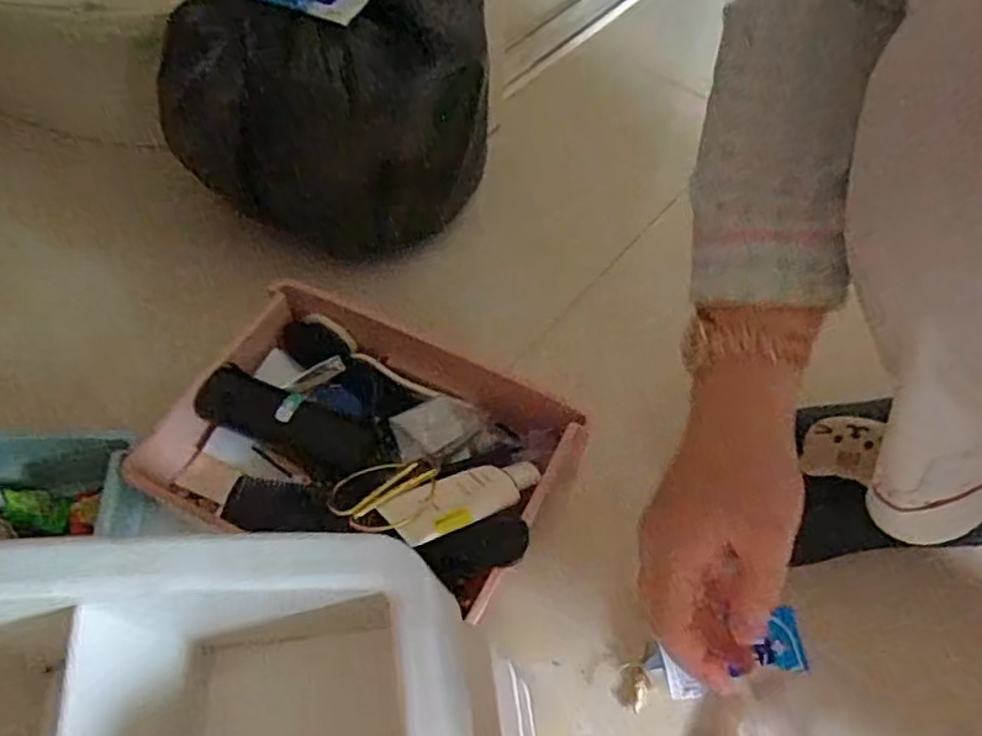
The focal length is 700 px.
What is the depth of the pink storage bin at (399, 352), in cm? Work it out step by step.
Edge pixels: (202, 377), (535, 527)
Physical span: about 26.0 cm
Span in pixels = sqrt((535 - 202)^2 + (527 - 377)^2) = 365 px
Depth = focal length * physical span / span in pixels = 700 * 26.0 / 365 = 49.9 cm
